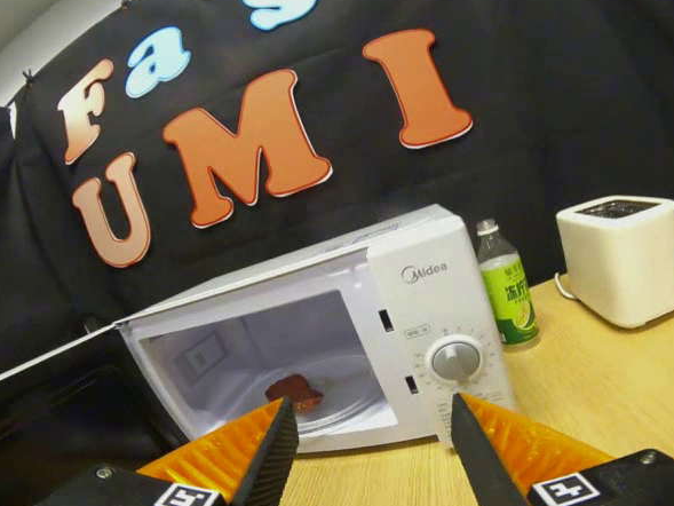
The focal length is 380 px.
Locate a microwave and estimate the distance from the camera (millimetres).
(339, 333), 577 millimeters
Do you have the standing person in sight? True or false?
False.
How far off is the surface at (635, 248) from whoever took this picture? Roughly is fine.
Close to 305 millimeters.
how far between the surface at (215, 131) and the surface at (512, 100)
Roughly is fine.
Somewhere around 619 millimeters.
